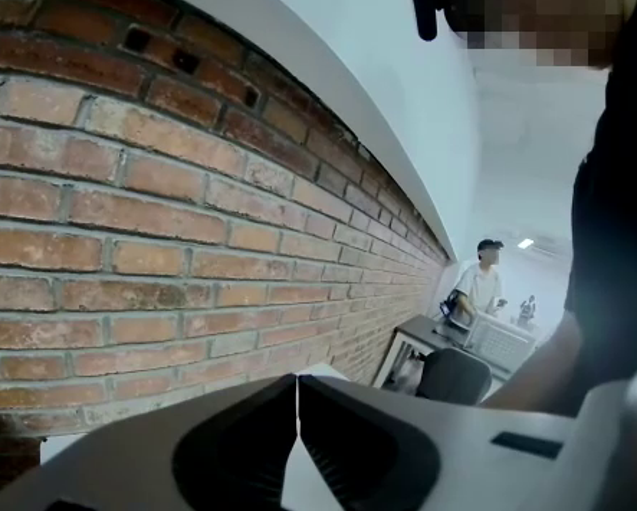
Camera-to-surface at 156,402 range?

About 0.293 meters

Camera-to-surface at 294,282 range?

About 0.518 meters

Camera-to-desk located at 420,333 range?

About 1.465 meters

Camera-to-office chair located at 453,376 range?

About 1.083 meters

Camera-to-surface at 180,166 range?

About 0.264 meters

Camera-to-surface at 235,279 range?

About 0.385 meters

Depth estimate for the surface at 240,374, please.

About 0.453 meters

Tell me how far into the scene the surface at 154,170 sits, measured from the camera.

About 0.237 meters

